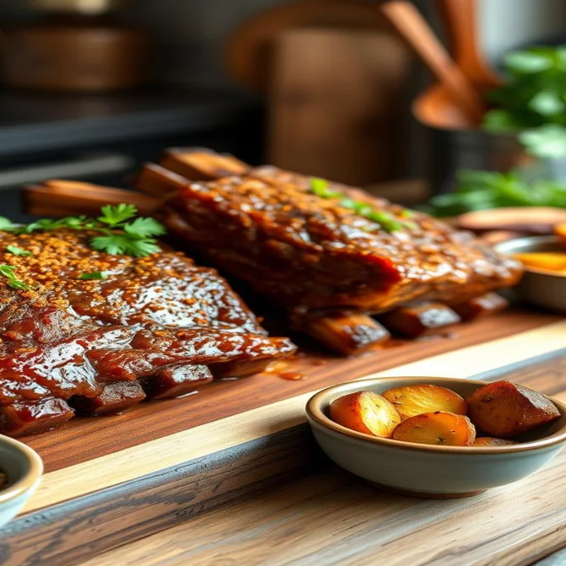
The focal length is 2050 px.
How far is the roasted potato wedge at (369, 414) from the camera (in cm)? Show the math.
Edge pixels: (333, 401), (400, 423)
True span ≈ 3.2 cm
Span in the image = sqrt((400 - 333)^2 + (423 - 401)^2) = 71 px
Distance from the camera = focal length * true span / span in the image = 2050 * 3.2 / 71 = 92.4 cm
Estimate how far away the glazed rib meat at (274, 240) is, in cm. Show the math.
Edge pixels: (26, 190), (522, 271)
True span ≈ 26.7 cm
Span in the image = sqrt((522 - 26)^2 + (271 - 190)^2) = 503 px
Distance from the camera = focal length * true span / span in the image = 2050 * 26.7 / 503 = 108.8 cm
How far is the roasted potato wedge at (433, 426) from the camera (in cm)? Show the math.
Edge pixels: (393, 430), (476, 436)
True span ≈ 3.7 cm
Span in the image = sqrt((476 - 393)^2 + (436 - 430)^2) = 83 px
Distance from the camera = focal length * true span / span in the image = 2050 * 3.7 / 83 = 91.4 cm
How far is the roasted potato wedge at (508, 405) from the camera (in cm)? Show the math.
Edge pixels: (467, 412), (560, 412)
True span ≈ 4.3 cm
Span in the image = 560 - 467 = 93 px
Distance from the camera = focal length * true span / span in the image = 2050 * 4.3 / 93 = 94.8 cm
